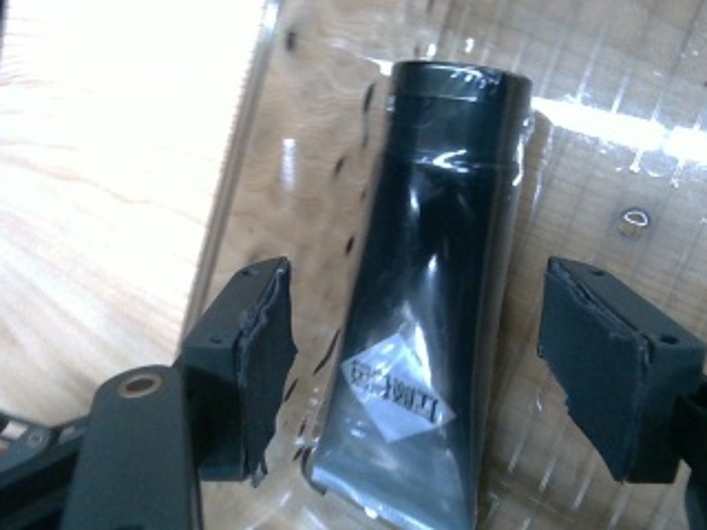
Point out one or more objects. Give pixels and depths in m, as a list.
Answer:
- black tube [427,288]: 0.131 m

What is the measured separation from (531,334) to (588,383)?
0.211 feet

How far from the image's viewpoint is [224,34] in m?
0.195

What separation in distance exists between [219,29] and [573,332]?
18.0 cm

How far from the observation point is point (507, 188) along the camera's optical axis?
0.125 meters

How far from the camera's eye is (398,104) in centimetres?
12.7

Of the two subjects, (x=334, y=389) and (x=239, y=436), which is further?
(x=334, y=389)

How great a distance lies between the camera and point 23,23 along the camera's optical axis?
0.259m

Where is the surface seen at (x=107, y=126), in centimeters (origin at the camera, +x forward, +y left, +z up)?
(23.2, 11.7, 6.6)

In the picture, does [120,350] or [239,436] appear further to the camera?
[120,350]

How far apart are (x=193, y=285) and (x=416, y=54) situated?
5.15 inches

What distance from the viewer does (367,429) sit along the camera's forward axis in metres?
0.153

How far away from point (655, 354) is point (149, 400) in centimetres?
7.0

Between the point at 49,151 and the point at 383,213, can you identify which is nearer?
the point at 383,213

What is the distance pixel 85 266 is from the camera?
0.806ft

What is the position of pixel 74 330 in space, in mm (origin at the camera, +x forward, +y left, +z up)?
(253, 144, -34)

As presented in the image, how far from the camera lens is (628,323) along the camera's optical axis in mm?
72

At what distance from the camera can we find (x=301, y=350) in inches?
7.30
